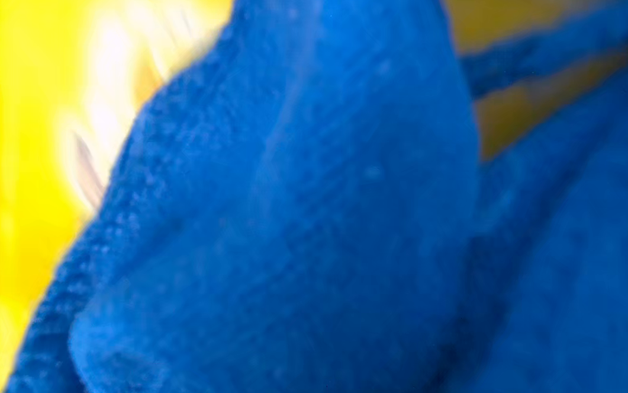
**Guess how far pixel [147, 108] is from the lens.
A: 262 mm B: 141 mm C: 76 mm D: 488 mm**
C

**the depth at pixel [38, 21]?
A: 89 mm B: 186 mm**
A

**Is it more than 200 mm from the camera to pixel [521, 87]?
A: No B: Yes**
A

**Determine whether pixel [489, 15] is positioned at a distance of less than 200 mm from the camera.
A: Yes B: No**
A

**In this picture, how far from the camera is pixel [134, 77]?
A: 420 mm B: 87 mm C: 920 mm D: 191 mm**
B

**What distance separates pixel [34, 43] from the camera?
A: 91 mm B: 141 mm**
A

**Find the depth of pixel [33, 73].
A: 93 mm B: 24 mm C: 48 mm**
A

